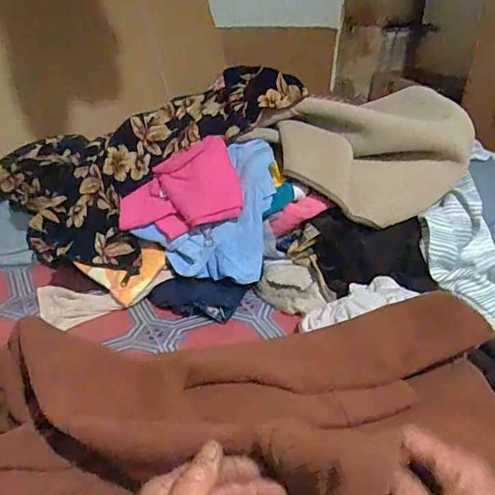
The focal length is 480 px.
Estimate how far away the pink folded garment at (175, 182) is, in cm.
81.3
